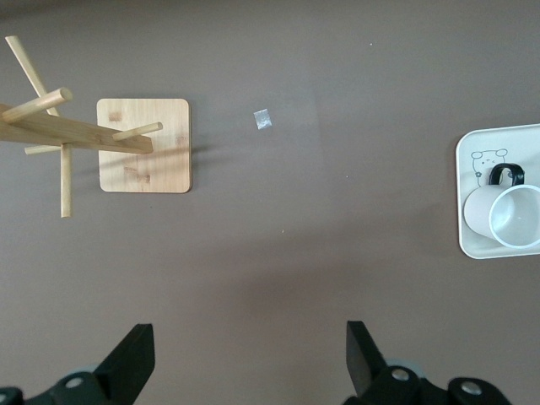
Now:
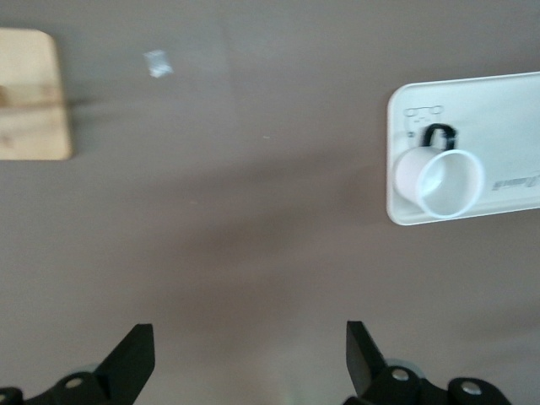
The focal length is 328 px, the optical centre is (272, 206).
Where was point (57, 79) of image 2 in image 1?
[188, 132]
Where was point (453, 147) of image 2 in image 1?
[521, 183]
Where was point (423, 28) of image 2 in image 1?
[484, 84]
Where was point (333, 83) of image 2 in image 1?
[405, 132]
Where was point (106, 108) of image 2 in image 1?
[220, 153]
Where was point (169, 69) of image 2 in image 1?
[270, 123]
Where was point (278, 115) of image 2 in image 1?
[358, 158]
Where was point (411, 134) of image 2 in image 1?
[478, 174]
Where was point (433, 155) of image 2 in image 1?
[501, 191]
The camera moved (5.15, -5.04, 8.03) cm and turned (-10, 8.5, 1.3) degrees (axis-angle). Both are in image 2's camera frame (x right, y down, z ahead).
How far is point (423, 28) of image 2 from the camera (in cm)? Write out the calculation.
Same point in image 1: (484, 84)
Lens distortion: small
Corrected for the turn = (484, 84) rotated by (10, -8.5, -1.3) degrees = (431, 23)
Shift in x = 431 - 423 = 8 px, too small to triangulate
Depth by eye ≈ 45.9 cm
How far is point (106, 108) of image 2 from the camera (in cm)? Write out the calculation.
Same point in image 1: (220, 153)
Lens distortion: small
Corrected for the turn = (220, 153) rotated by (10, -8.5, -1.3) degrees = (163, 91)
Shift in x = 163 - 106 = 57 px
Pixels from centre = 163 - 272 = -109 px
Depth = (focal length · move right - pixels from centre · move ahead) / shift = (328 · 5.15 - (-109) · 8.03) / 57 = (1689.2 - (-875.27)) / 57 = 2564.47 / 57 = 45.0 cm
